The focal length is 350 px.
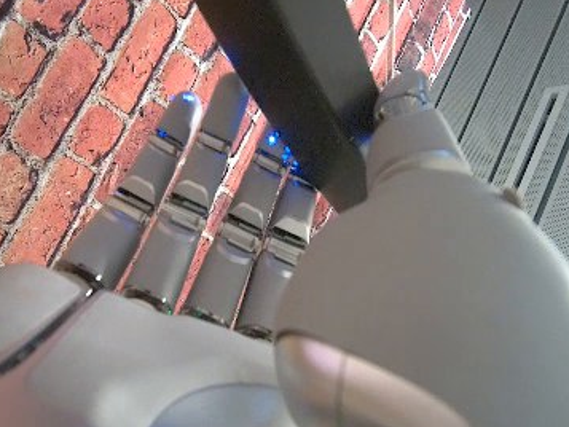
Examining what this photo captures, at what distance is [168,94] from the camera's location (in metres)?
0.605

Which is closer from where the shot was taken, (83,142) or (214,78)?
(83,142)

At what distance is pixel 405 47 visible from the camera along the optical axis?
96.2cm

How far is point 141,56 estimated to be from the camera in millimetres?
573

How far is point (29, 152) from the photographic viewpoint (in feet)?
1.590

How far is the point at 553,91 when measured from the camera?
159.8cm

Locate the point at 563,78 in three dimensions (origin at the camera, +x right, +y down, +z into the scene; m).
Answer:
(1.073, -0.483, 1.599)

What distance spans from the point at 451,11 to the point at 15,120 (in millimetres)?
1079

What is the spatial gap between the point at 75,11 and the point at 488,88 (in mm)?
1780

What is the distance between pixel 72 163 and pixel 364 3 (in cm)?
71.4

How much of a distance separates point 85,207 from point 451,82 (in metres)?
1.895

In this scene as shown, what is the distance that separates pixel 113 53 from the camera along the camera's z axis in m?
0.547

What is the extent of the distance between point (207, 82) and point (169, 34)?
0.315 ft

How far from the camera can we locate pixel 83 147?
20.84 inches

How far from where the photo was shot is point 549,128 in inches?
60.24

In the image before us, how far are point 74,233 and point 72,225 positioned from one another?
13 millimetres

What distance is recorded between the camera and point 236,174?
0.705 m

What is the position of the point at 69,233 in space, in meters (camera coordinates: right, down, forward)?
(-0.349, 0.029, 0.528)

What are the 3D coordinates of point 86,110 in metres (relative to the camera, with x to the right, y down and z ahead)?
(-0.314, -0.151, 0.528)
